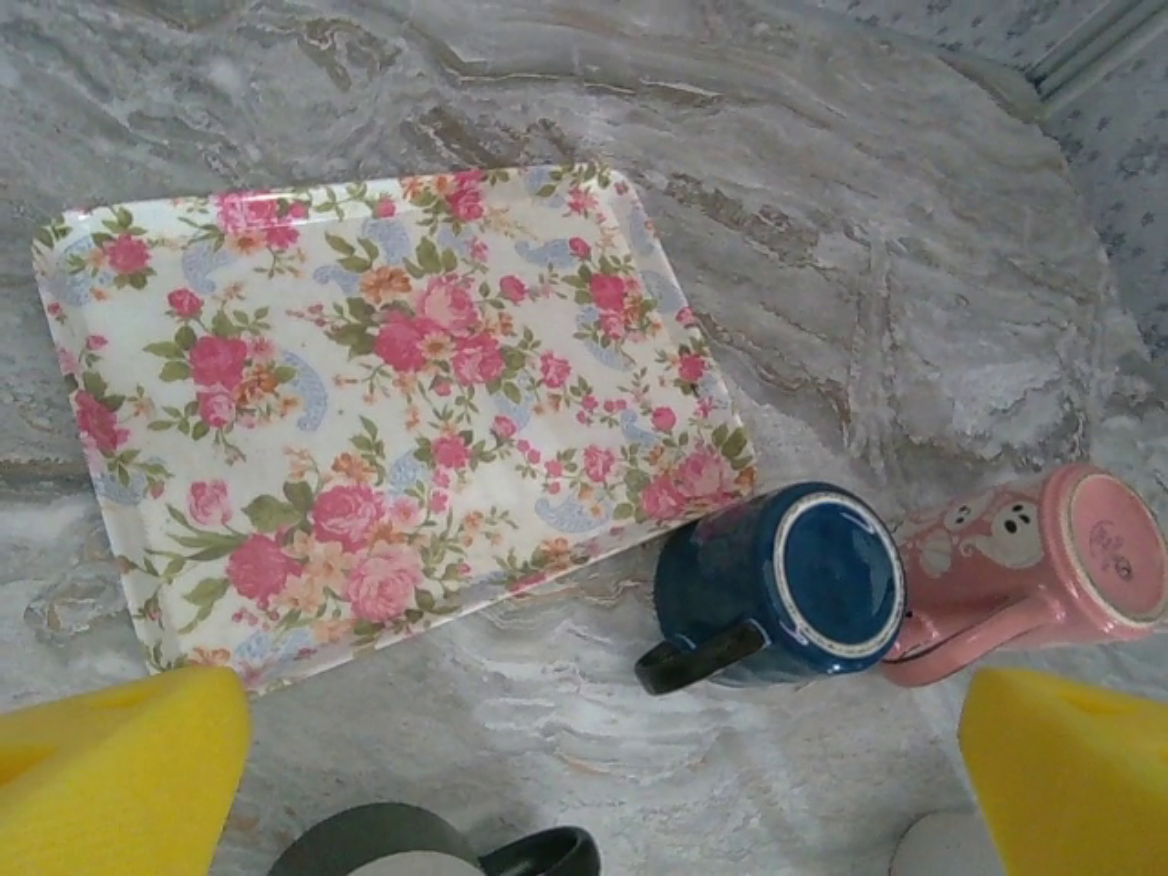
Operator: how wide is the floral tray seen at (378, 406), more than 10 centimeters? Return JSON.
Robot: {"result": true}
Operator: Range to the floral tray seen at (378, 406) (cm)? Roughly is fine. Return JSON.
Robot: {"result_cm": 33}
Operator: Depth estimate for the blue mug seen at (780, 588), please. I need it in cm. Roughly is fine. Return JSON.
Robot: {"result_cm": 29}
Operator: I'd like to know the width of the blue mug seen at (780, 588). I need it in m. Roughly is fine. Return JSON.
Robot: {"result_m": 0.11}
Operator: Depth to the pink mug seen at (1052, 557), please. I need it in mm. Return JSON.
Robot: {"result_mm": 321}
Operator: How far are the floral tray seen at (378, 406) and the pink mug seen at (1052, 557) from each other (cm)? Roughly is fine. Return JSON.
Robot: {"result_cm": 31}
